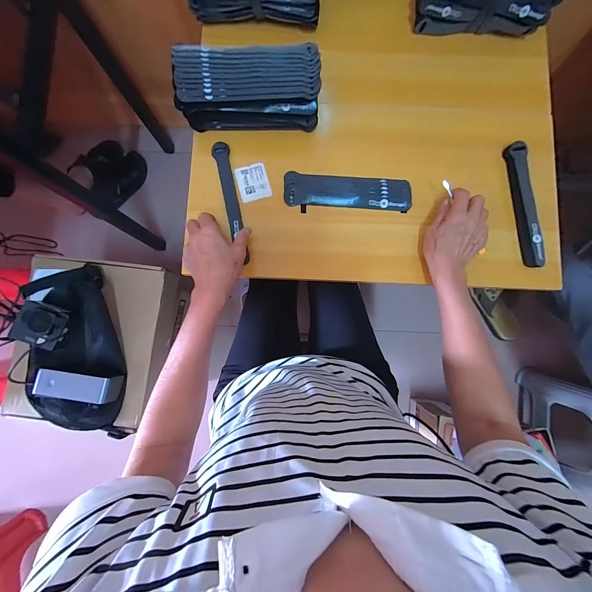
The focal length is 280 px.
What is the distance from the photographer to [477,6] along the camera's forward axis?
1.440 feet

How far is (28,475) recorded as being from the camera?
1.053 meters

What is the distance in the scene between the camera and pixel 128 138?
1.015 m

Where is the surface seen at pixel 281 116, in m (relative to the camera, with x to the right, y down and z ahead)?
(-0.022, -0.277, 0.429)

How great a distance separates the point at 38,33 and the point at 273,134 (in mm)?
458

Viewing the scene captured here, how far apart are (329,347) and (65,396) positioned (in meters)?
0.487

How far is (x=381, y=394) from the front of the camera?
0.424 m

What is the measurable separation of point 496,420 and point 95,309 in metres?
0.640

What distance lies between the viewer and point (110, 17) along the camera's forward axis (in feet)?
2.018

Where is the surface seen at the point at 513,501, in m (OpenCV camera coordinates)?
(0.170, 0.161, 0.218)

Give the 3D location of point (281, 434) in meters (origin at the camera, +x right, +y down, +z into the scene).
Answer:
(-0.012, 0.121, 0.245)

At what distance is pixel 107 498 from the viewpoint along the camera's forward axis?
226 millimetres

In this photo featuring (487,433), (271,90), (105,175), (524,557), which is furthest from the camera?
(105,175)

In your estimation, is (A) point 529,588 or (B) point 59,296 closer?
(A) point 529,588

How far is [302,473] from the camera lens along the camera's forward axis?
0.665 feet

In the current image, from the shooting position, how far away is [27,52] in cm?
50.5

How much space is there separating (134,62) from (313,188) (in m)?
0.651

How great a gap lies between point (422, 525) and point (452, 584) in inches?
0.92

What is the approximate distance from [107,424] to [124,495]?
376 millimetres

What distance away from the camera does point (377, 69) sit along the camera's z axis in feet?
1.808

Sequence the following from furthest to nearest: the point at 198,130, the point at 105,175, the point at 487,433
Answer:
the point at 105,175 > the point at 198,130 > the point at 487,433

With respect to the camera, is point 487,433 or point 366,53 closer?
point 487,433
